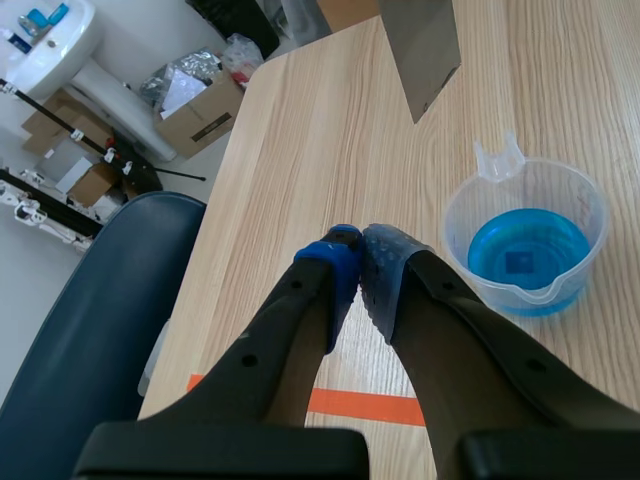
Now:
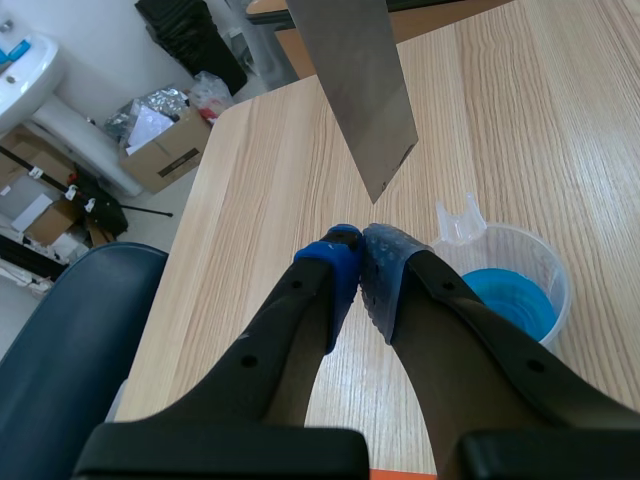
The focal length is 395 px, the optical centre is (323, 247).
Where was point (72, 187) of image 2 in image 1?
[110, 150]
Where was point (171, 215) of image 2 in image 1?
[204, 179]
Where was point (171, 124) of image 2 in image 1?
[204, 88]
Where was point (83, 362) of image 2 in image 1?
[129, 302]
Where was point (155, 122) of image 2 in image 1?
[188, 86]
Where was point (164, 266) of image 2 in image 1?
[202, 217]
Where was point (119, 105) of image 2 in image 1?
[153, 69]
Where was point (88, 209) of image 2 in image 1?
[125, 172]
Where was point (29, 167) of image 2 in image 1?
[71, 129]
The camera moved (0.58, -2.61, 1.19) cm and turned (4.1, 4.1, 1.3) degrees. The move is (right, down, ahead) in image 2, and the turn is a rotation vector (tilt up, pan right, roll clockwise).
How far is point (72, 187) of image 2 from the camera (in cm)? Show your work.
In image 1: (110, 150)
Lens distortion: small
With the camera's turn undone = (110, 150) rotated by (-4.1, -4.1, -1.3) degrees = (74, 181)
Shift in y = 181 - 187 = -6 px, too small to triangulate
Depth by eye ~ 166.3 cm
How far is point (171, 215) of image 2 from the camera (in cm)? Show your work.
In image 1: (204, 179)
Lens distortion: small
With the camera's turn undone = (204, 179) rotated by (-4.1, -4.1, -1.3) degrees = (173, 210)
Shift in y = 210 - 215 = -5 px, too small to triangulate
Depth by eye ~ 189.3 cm
